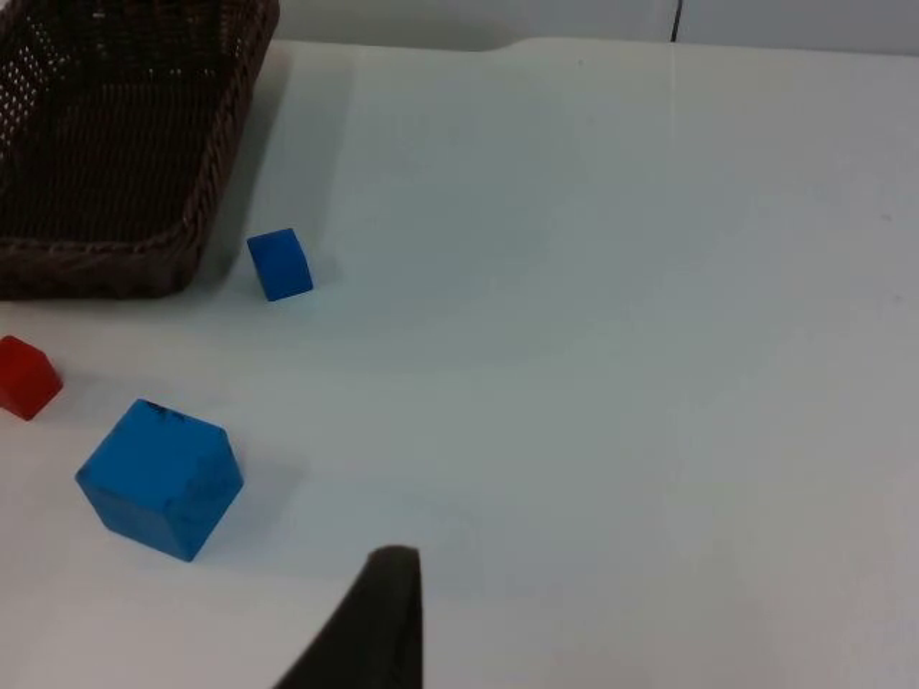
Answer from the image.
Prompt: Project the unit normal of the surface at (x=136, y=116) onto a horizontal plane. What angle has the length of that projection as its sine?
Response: about 1 degree

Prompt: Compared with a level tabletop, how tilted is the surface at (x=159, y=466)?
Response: about 2 degrees

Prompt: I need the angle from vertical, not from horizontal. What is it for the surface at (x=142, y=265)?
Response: about 14 degrees

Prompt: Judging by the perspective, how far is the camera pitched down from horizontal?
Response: about 49 degrees

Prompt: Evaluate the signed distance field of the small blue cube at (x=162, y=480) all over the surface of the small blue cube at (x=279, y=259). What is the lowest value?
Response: about 121 mm

